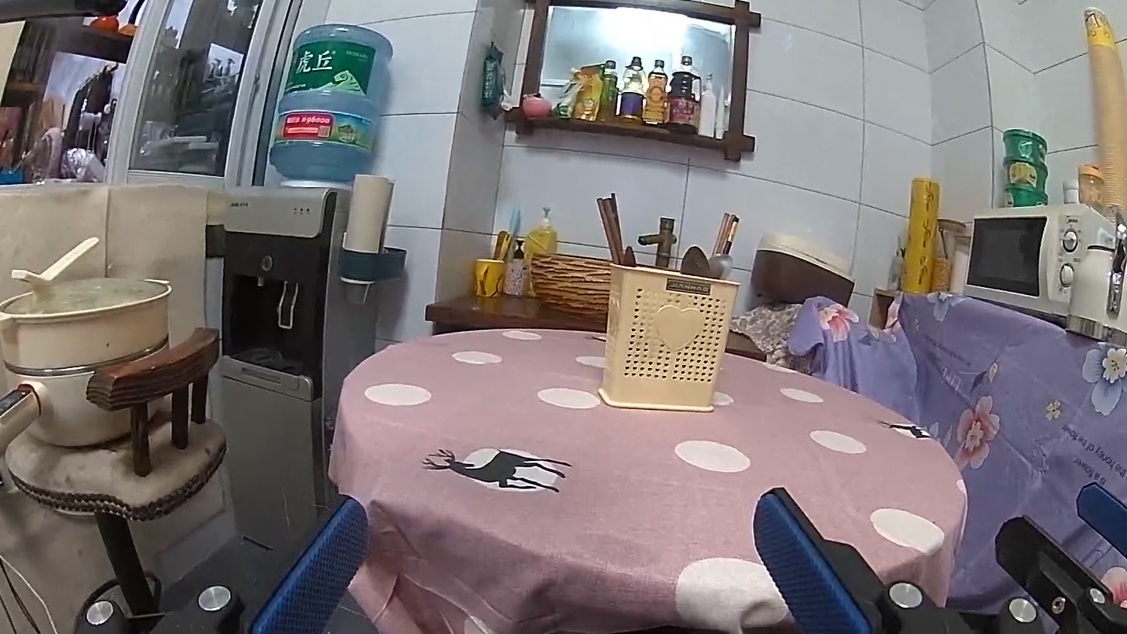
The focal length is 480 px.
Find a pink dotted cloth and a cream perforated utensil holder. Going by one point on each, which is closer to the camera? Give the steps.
Pink dotted cloth: pixel (540, 520), depth: about 28.7 cm
Cream perforated utensil holder: pixel (666, 322), depth: about 51.0 cm
Depths: 28.7 < 51.0
Closer to the camera: pink dotted cloth
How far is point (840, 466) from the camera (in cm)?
40.8
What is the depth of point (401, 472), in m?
0.322
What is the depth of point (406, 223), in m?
1.133
